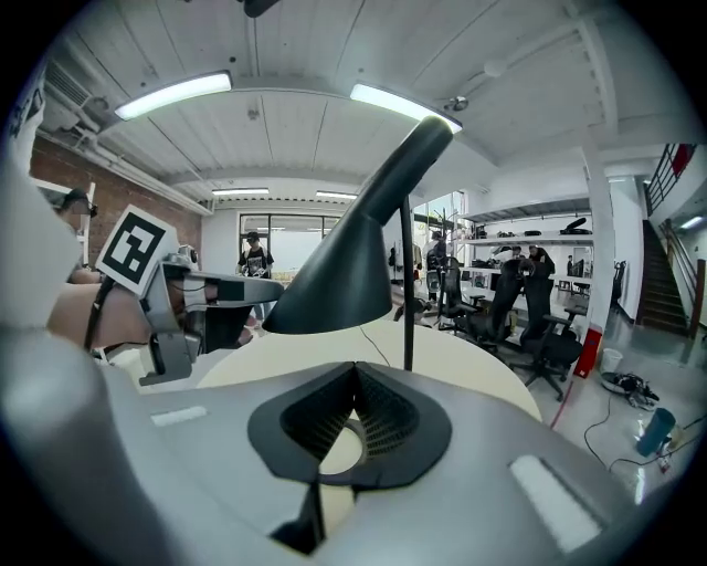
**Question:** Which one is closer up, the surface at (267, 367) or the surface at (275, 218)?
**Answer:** surface at (267, 367)

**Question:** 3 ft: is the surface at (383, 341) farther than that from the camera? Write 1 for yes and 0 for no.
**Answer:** 0

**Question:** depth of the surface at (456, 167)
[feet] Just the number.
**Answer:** 6.7

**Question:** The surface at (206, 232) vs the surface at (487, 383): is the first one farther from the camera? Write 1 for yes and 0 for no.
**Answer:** 1

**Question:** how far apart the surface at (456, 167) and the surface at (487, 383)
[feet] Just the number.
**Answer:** 9.5

